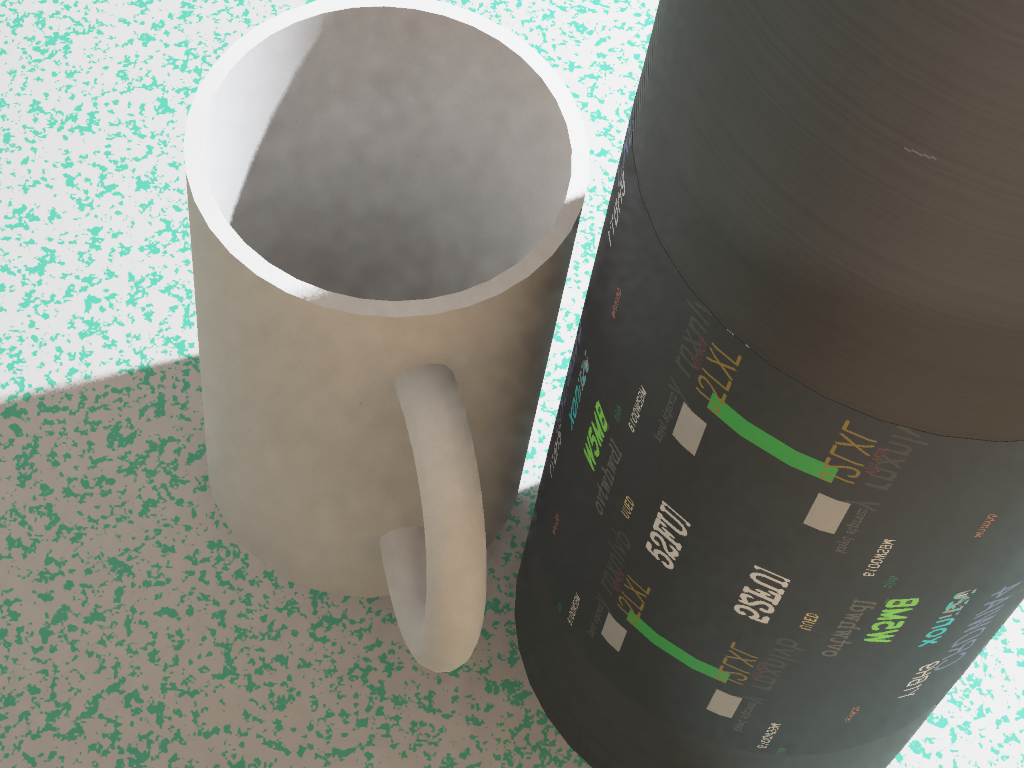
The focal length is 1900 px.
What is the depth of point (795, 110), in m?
0.21
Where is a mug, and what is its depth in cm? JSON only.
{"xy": [386, 209], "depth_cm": 38.0}
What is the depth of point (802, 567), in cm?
27.4
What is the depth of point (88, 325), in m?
0.41
